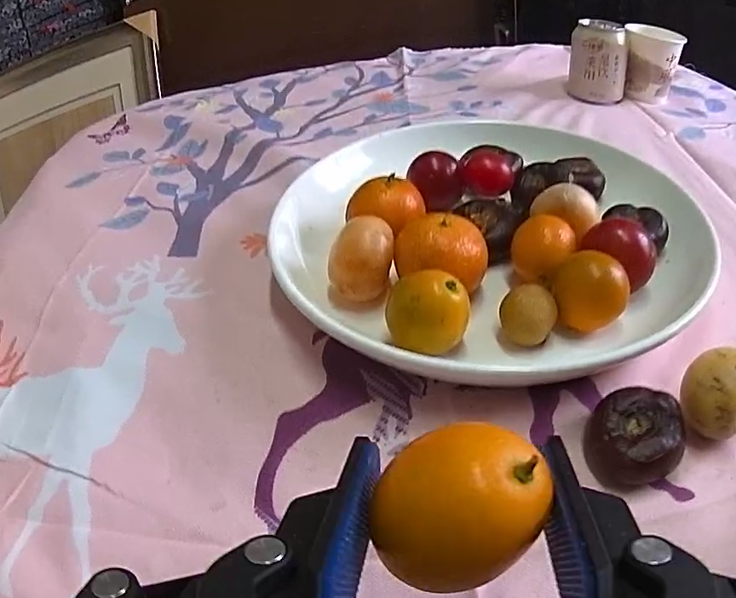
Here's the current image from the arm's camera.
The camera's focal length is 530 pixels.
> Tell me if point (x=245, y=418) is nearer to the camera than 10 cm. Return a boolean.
False
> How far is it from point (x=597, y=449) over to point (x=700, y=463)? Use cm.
5.1 cm
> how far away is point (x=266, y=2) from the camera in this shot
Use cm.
108.2 cm
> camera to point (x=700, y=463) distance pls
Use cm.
18.0 cm
